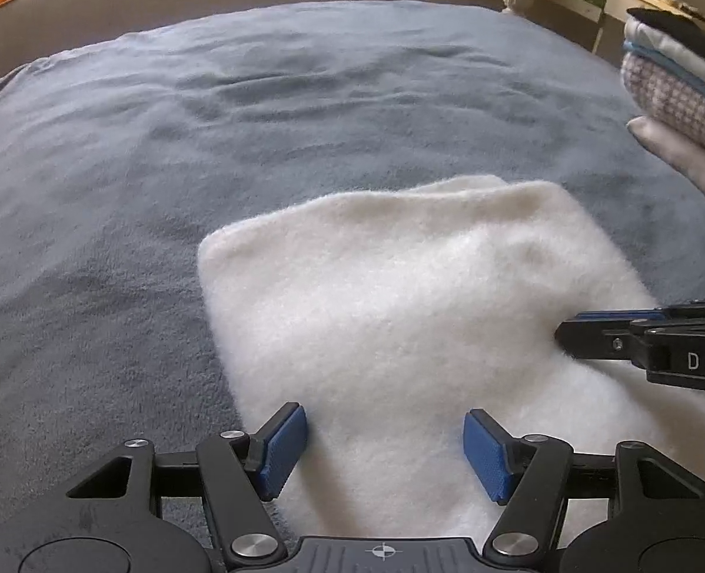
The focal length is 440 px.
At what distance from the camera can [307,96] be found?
460mm

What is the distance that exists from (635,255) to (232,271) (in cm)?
31.1

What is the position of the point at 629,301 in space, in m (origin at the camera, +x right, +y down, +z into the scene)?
(0.149, 0.006, 0.206)

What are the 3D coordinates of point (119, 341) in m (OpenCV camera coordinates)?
(-0.142, 0.031, 0.241)

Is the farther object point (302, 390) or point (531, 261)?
point (531, 261)

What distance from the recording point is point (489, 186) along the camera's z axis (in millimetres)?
287

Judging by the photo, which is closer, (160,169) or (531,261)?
(531,261)

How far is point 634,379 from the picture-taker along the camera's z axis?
16.6cm

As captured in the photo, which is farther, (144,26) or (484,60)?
(144,26)

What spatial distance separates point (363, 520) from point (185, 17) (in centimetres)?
160.6

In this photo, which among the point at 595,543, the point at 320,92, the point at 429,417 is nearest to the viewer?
the point at 595,543

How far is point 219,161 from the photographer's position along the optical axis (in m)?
0.37

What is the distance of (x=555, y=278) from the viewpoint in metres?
0.22

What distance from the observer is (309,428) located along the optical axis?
0.15m

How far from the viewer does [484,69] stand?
557 mm

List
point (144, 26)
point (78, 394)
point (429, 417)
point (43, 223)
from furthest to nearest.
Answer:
point (144, 26), point (43, 223), point (78, 394), point (429, 417)

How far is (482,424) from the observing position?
0.13 meters

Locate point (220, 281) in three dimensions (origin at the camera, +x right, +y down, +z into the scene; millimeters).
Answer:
(-71, -3, 230)

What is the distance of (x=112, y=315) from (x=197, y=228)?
0.296 ft

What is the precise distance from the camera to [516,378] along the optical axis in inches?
6.81

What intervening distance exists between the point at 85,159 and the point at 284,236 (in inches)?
11.24

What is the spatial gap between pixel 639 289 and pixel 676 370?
98 millimetres

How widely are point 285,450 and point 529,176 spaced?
0.34 metres
